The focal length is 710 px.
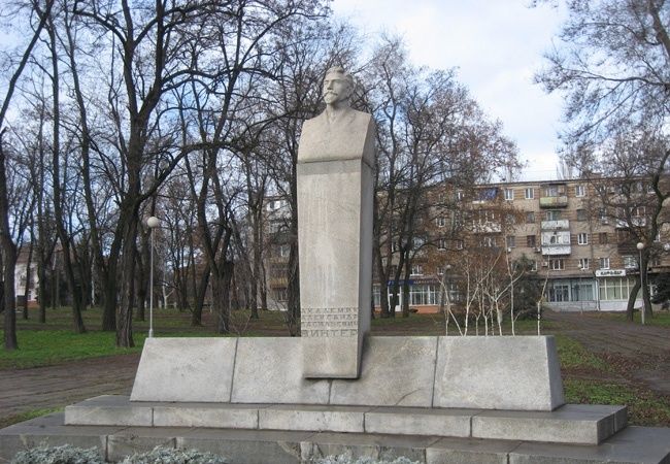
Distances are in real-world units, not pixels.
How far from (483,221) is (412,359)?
36860 mm

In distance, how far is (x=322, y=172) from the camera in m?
7.00

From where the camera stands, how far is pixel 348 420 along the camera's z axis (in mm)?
6082

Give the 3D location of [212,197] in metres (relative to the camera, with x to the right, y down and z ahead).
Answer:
(-5.79, -1.64, 33.81)

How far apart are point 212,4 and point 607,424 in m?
18.7

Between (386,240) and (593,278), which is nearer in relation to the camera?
(386,240)

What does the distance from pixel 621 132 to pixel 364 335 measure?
48.4ft

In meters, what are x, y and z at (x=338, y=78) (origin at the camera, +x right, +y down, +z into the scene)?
(0.04, -1.56, 7.27)

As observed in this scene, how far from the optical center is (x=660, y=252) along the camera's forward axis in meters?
42.8

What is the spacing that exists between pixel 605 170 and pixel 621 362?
79.6ft

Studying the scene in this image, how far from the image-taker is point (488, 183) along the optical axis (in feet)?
133

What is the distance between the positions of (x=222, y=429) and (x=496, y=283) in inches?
864

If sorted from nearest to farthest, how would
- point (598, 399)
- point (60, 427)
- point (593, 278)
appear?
point (60, 427)
point (598, 399)
point (593, 278)

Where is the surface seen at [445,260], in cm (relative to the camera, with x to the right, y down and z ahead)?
(653, 167, 4203)

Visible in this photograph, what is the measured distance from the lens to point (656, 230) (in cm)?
3953

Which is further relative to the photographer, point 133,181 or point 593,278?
point 593,278

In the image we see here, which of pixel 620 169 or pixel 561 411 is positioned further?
pixel 620 169

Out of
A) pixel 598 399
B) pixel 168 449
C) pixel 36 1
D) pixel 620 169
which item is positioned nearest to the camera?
pixel 168 449

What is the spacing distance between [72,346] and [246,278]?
6722 mm

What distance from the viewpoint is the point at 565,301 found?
73750mm

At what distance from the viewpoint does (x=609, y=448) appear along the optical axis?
523 cm

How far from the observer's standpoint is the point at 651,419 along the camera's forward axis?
8.08 metres

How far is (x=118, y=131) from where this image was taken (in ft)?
93.1
